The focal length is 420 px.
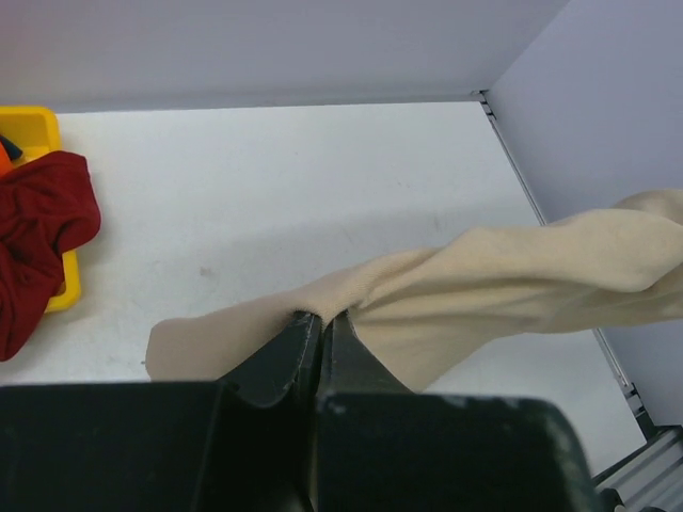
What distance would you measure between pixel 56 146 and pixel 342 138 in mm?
408

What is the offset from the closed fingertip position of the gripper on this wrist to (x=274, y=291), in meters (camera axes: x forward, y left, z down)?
(0.417, 0.082, 0.024)

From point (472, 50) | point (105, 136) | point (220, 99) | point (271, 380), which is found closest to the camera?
point (271, 380)

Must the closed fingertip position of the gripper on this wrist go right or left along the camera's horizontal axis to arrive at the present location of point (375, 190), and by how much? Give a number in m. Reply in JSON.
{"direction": "right", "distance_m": 0.064}

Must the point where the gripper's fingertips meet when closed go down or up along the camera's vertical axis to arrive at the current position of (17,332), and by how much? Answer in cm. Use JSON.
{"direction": "down", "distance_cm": 5.1}

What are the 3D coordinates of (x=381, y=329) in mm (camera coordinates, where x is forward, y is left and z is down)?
(165, -17, 27)

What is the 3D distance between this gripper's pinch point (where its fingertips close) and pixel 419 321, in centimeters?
4.4

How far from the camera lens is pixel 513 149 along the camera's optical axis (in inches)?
35.29

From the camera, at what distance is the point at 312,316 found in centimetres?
12.2

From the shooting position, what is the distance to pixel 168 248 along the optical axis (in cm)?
53.8

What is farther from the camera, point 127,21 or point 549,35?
point 549,35

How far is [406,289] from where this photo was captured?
0.155m

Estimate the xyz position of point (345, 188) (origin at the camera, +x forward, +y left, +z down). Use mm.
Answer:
(669, -9, -115)

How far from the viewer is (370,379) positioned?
7.9 centimetres

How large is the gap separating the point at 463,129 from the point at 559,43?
0.223 meters

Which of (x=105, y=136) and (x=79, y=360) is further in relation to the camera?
(x=105, y=136)

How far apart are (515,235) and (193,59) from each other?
52.7 cm

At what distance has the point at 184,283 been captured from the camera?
0.528m

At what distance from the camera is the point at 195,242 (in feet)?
1.815

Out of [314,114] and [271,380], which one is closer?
[271,380]

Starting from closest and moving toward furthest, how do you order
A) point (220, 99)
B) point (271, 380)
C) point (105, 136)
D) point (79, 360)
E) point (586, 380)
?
1. point (271, 380)
2. point (79, 360)
3. point (105, 136)
4. point (220, 99)
5. point (586, 380)

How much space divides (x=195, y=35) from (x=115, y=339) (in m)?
0.381

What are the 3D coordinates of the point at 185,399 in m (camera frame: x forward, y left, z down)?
(0.032, 0.012, 0.011)

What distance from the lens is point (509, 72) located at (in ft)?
2.837

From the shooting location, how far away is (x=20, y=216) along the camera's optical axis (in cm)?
44.0

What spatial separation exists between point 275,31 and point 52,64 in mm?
272

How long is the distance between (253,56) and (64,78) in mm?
238
